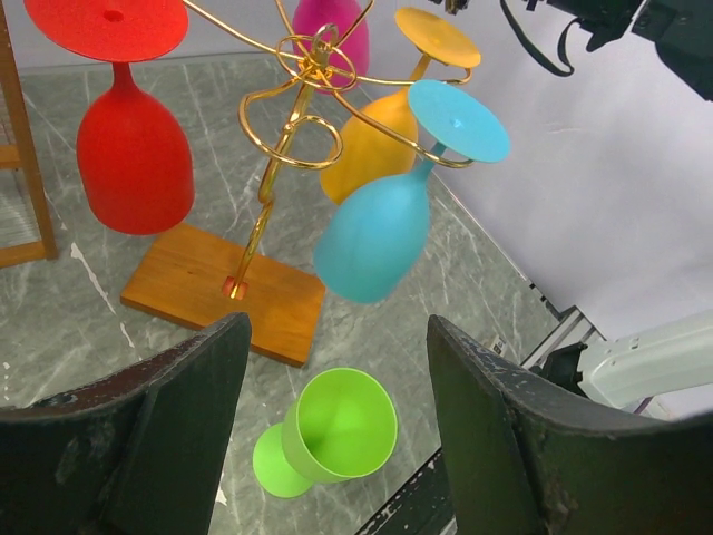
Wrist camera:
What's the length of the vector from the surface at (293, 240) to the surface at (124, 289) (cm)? 22.9 centimeters
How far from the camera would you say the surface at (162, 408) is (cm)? 8.3 centimeters
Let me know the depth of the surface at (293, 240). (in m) 0.614 meters
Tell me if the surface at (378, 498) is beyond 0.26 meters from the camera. Yep
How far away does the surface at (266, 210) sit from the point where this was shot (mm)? 410 millimeters
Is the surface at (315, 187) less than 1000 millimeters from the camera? Yep
